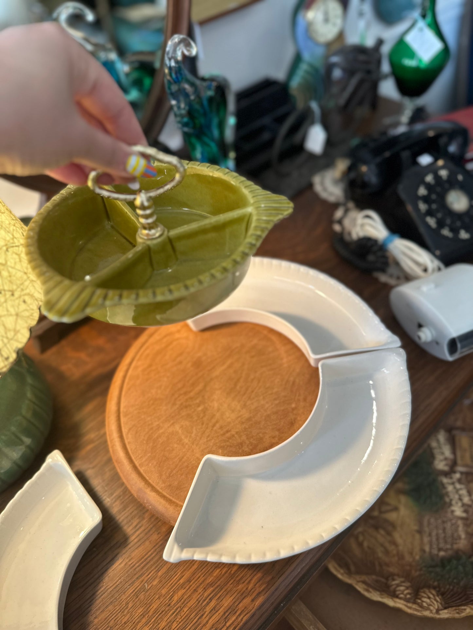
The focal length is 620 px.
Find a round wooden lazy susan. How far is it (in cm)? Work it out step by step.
Position in the image: (203, 404)
Edges: (112, 453), (301, 351)
Span in pixels = sqrt((301 - 112)^2 + (453 - 351)^2) = 215 px
True span: about 22.9 cm
Distance = focal length * true span / span in pixels = 620 * 22.9 / 215 = 66.0 cm
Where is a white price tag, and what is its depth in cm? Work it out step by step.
Position in the image: (424, 41)
Edges: (412, 26), (435, 56)
Span in pixels = sqrt((435 - 412)^2 + (56 - 26)^2) = 38 px
True span: about 5.7 cm
Distance = focal length * true span / span in pixels = 620 * 5.7 / 38 = 93.0 cm
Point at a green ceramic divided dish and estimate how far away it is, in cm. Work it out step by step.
Position in the image: (158, 266)
Edges: (37, 275), (291, 211)
Span in pixels = sqrt((291 - 37)^2 + (275 - 211)^2) = 262 px
True span: about 22.3 cm
Distance = focal length * true span / span in pixels = 620 * 22.3 / 262 = 52.8 cm
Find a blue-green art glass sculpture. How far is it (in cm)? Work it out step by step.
Position in the image: (200, 106)
Edges: (172, 37), (226, 167)
Span in pixels = sqrt((226 - 172)^2 + (167 - 37)^2) = 141 px
True span: about 18.1 cm
Distance = focal length * true span / span in pixels = 620 * 18.1 / 141 = 79.6 cm
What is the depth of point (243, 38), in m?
1.07
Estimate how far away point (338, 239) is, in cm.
88.2
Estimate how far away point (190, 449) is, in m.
0.63
